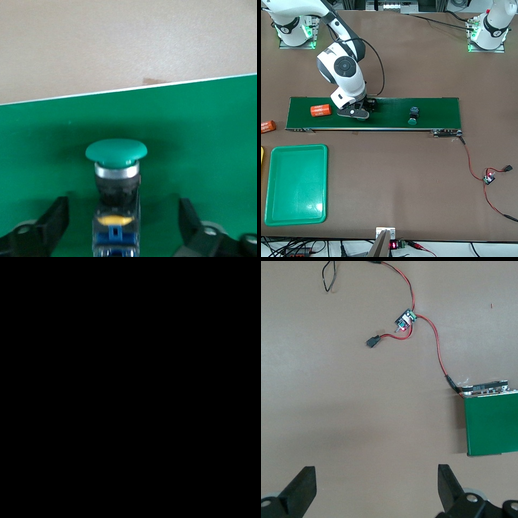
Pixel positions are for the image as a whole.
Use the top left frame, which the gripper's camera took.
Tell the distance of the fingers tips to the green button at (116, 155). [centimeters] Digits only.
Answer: 5.6
